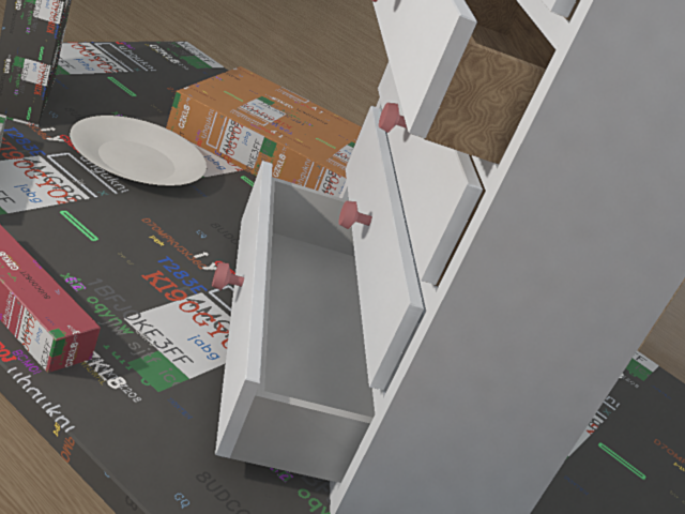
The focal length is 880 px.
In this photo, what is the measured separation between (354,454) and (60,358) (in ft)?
0.871

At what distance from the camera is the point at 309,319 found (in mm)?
930

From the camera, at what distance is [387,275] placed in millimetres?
727

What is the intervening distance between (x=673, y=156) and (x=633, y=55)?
79mm

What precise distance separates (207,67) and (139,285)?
2.233 ft

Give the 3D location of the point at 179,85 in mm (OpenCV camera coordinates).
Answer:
(-257, -271, 1389)

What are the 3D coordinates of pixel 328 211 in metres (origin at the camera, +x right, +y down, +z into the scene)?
(-0.017, -0.054, 1.046)

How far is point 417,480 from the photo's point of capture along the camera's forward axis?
709 mm

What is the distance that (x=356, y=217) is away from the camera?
0.830m

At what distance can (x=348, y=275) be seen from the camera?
103.6 centimetres

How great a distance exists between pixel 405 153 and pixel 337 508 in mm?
312

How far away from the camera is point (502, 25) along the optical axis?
93.7 cm

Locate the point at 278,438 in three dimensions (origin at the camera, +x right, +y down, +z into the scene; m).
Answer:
(-0.052, 0.148, 0.716)

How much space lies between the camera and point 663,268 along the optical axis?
0.612 metres

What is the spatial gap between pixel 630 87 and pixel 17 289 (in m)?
0.538

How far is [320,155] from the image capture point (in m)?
1.198

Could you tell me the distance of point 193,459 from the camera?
0.733 metres

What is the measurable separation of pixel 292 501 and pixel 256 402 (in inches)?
3.97
